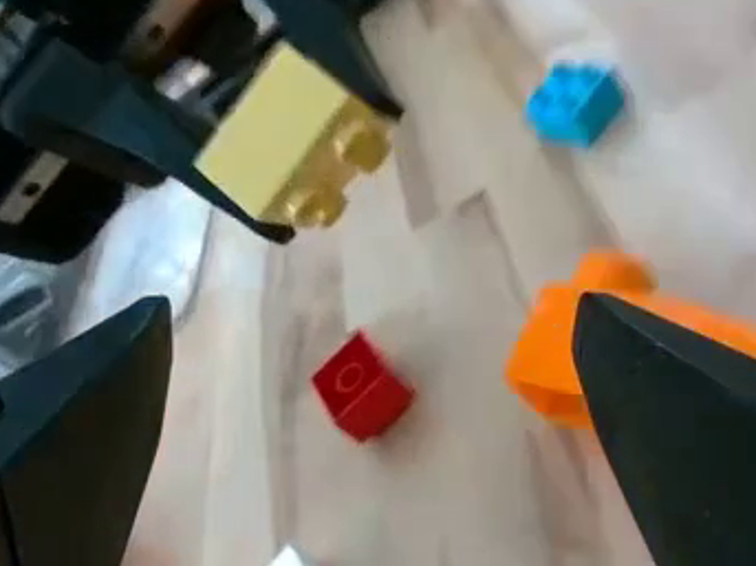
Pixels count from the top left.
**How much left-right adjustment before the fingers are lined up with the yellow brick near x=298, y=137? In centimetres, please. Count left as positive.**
1.3

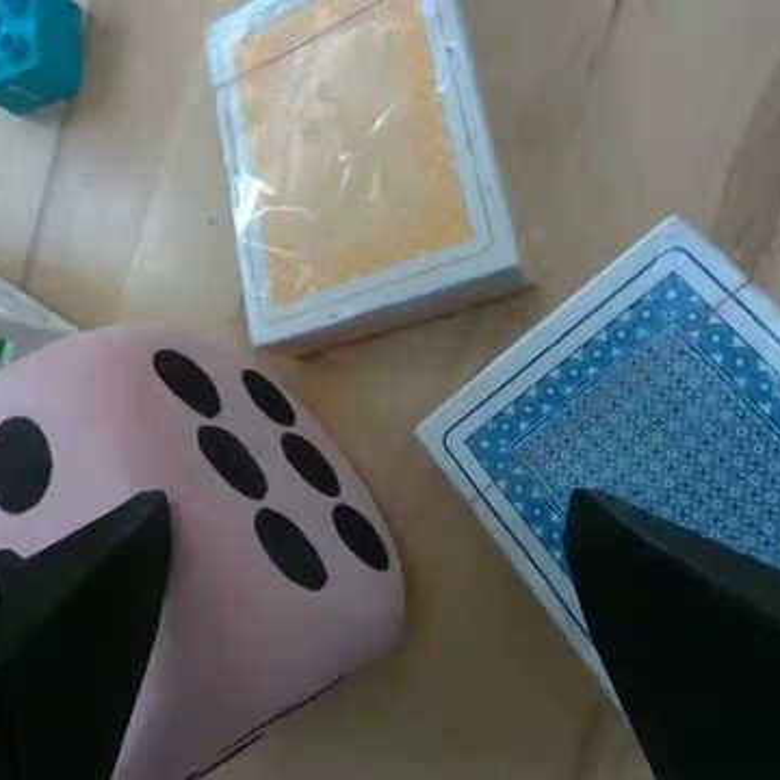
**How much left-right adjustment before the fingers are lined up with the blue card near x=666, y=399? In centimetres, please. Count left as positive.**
-5.3

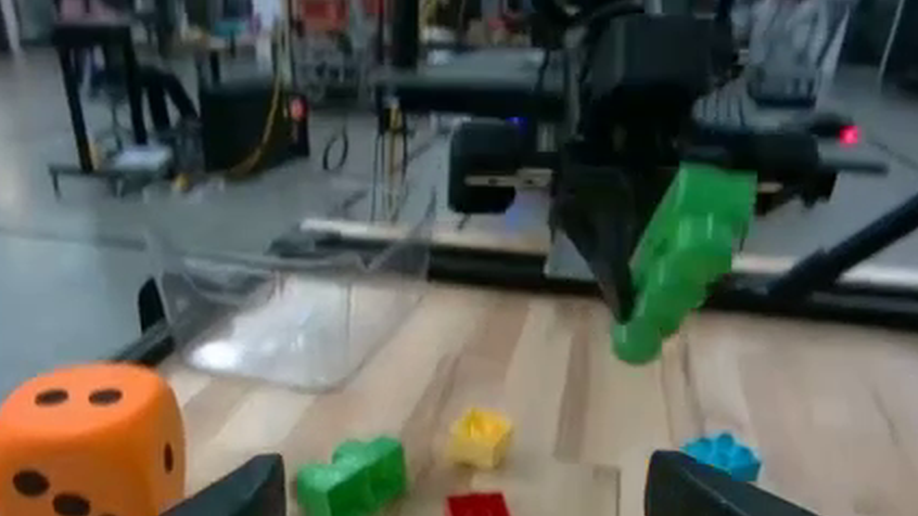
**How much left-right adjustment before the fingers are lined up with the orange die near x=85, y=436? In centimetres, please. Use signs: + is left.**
16.5

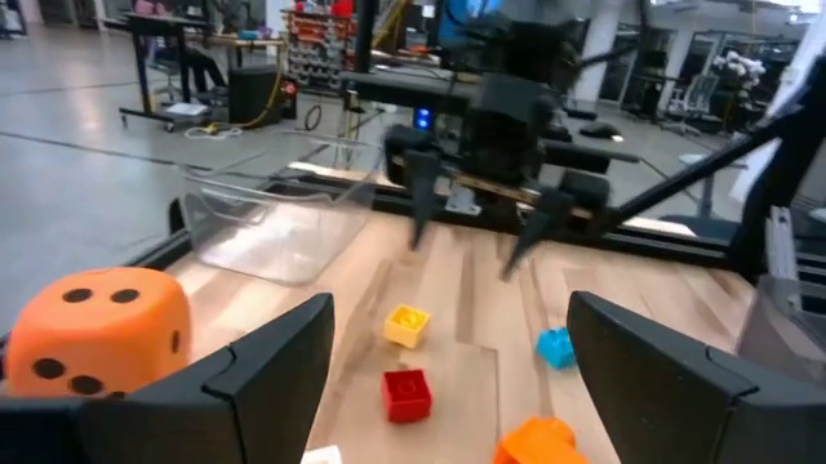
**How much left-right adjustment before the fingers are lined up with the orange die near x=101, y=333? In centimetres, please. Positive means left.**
20.0

